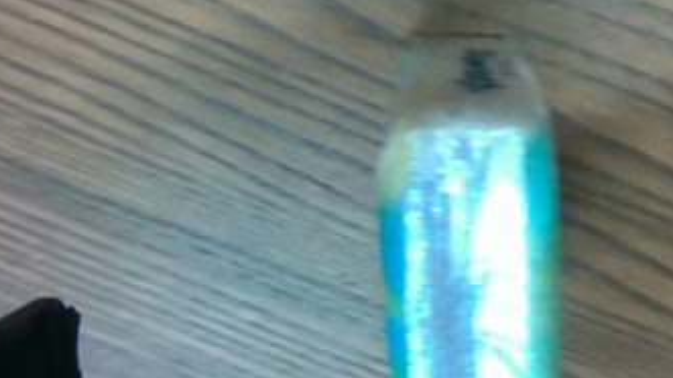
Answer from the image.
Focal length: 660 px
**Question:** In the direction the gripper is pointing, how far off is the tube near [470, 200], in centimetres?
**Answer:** 1.4 cm.

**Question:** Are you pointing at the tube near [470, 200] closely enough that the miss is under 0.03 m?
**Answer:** Yes.

